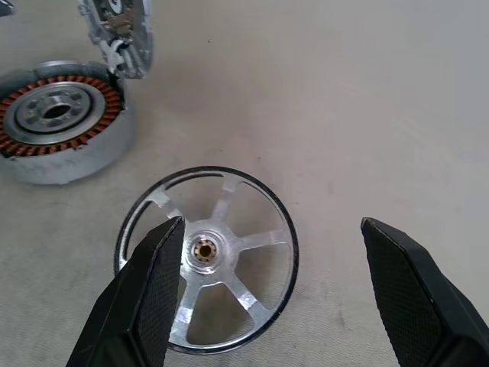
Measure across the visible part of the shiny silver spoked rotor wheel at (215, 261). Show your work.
Actual size ≈ 8.3 cm
Edges: (158, 182), (265, 330)
Apparent size = √((265 - 158)² + (330 - 182)²) = 183 px
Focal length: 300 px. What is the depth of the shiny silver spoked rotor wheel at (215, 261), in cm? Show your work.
Distance from the camera = focal length · actual size / apparent size = 300 · 8.3 / 183 = 13.6 cm
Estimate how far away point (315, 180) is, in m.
0.187
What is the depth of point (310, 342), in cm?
13.4
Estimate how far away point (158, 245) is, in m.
0.081
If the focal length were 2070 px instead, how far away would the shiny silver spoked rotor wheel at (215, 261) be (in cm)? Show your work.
Distance from the camera = focal length · actual size / apparent size = 2070 · 8.3 / 183 = 93.9 cm
